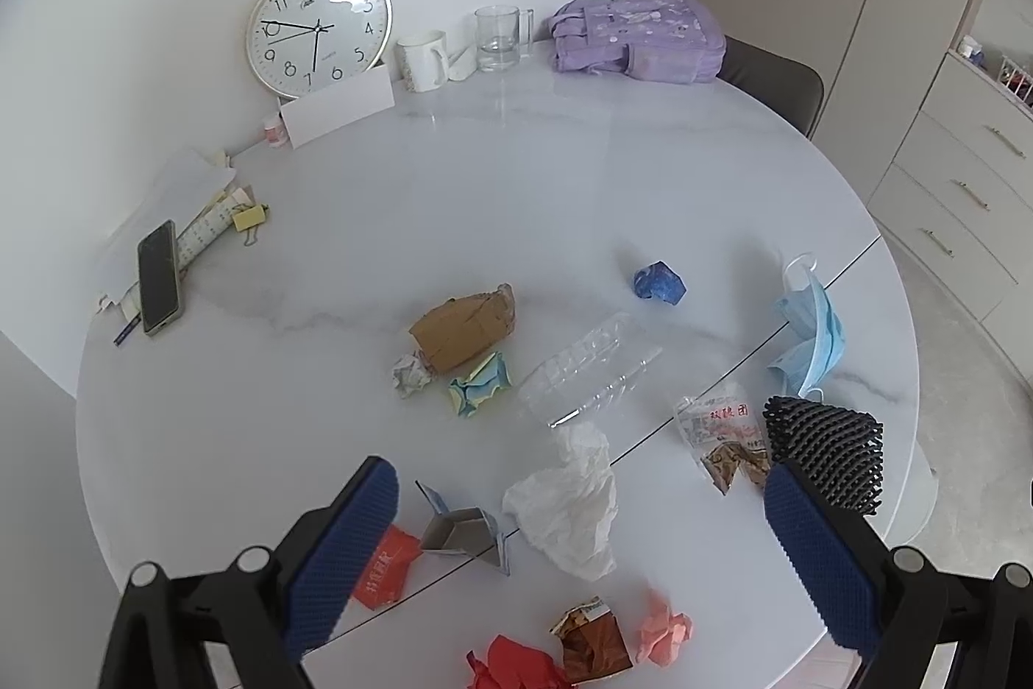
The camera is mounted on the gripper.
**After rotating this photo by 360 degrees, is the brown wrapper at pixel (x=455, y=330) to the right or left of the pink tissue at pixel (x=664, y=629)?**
Left.

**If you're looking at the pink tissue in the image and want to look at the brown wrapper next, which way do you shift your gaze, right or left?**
Left.

